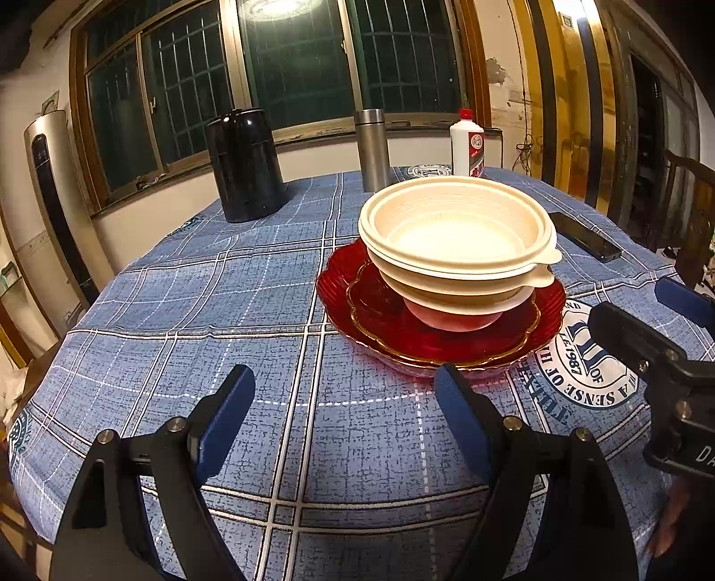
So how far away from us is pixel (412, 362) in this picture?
Roughly 159 mm from the viewpoint.
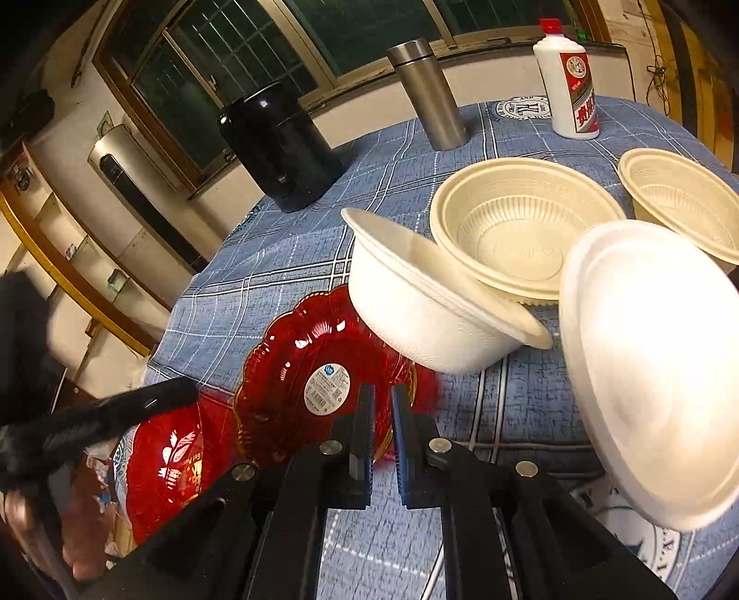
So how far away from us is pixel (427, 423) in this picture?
Roughly 94 mm from the viewpoint.
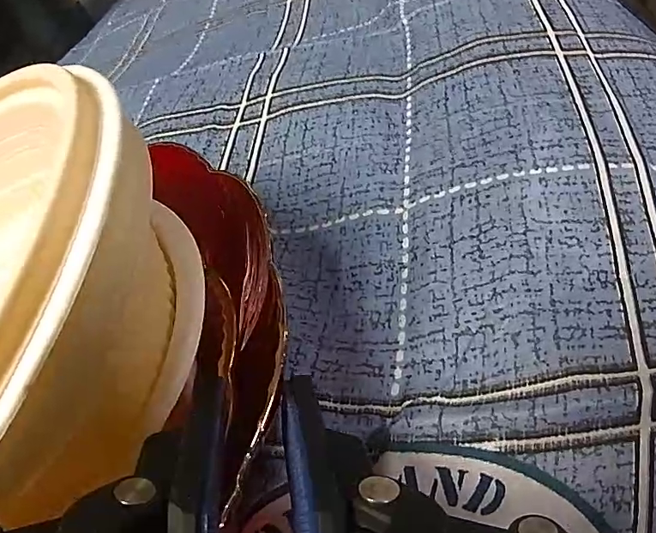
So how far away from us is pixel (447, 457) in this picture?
Roughly 125 mm from the viewpoint.
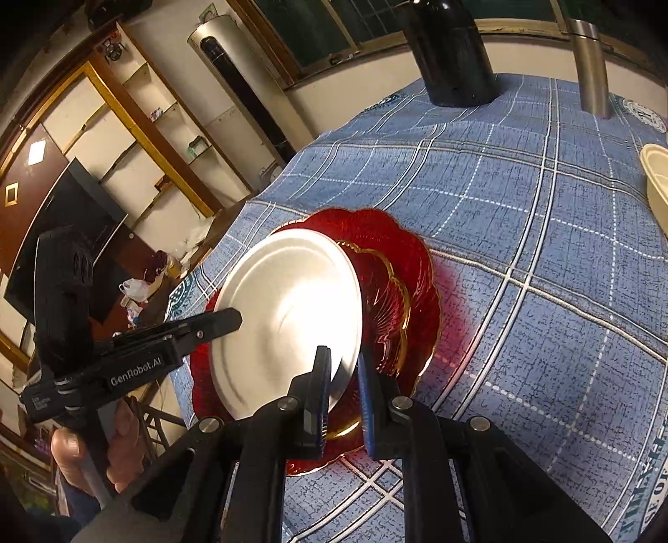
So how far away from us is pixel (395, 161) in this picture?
Roughly 300 mm from the viewpoint.
